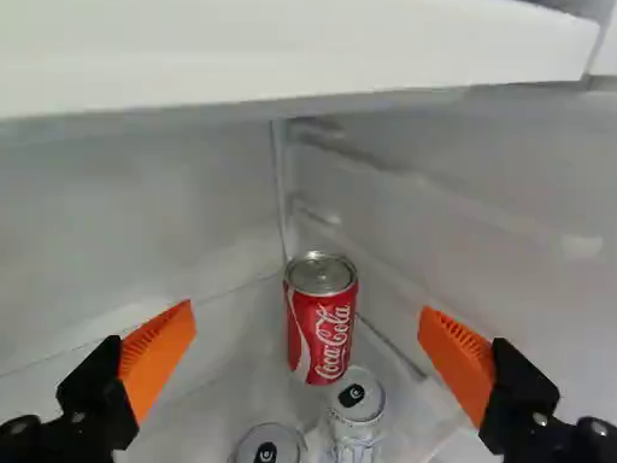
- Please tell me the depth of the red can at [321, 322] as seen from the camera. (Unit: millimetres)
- The depth is 206 mm.
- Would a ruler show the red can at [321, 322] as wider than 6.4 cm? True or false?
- false
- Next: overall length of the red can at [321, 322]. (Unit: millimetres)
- I'd say 112 mm.
